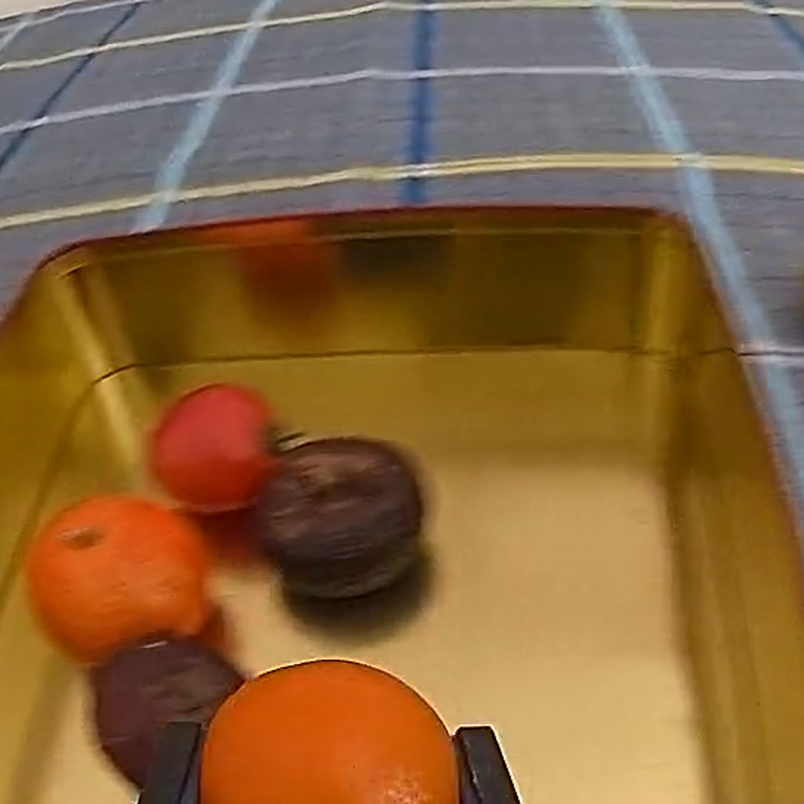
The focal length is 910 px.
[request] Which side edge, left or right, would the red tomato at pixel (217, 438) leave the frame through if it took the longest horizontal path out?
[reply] right
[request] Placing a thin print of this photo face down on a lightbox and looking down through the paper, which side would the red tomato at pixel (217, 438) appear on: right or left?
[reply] right
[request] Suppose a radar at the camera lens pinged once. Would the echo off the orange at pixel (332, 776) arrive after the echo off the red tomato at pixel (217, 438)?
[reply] no
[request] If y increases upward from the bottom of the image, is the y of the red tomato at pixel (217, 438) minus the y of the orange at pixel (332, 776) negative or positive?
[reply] positive
